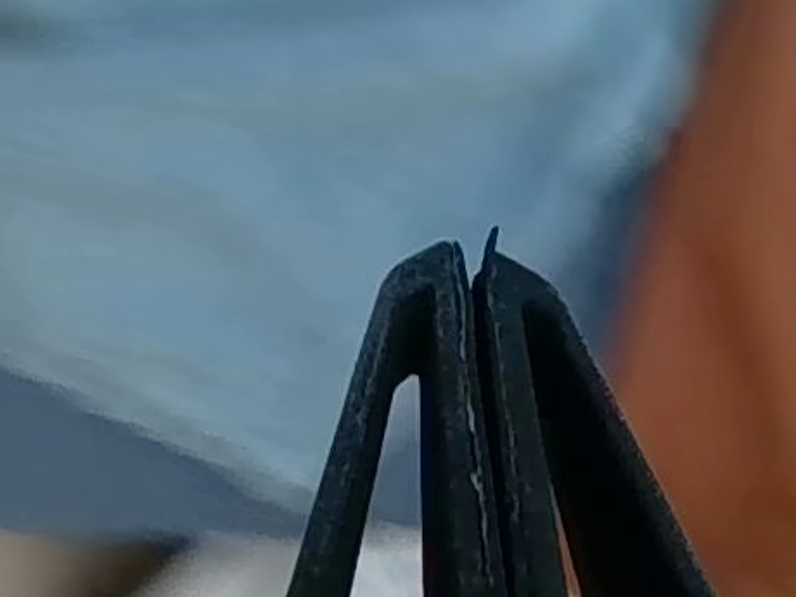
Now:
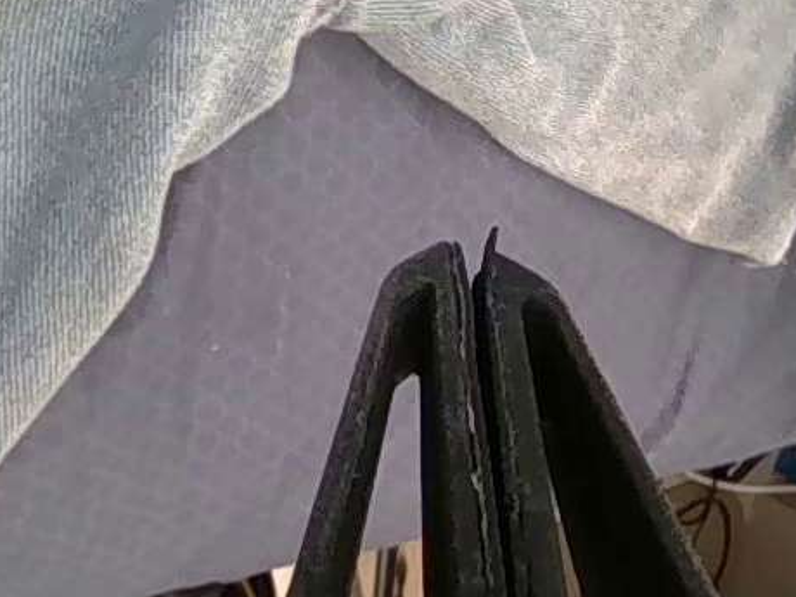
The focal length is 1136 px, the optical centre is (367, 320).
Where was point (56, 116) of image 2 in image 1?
[523, 150]
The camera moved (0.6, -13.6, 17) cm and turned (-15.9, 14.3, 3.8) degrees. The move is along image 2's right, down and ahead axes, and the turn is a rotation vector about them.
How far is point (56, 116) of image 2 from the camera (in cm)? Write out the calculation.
In image 1: (523, 150)
Lens distortion: small
Corrected for the turn = (523, 150) rotated by (15.9, -14.3, -3.8) degrees = (214, -198)
Shift in y = -198 - 116 = -314 px
Pixels from centre = -198 - 320 = -518 px
Depth = (focal length * move down - pixels from centre * move ahead) / shift = (1136 * (-13.6) - (-518) * 17) / (-314) = (-15449.6 - (-8806)) / (-314) = -6643.6 / (-314) = 21.2 cm
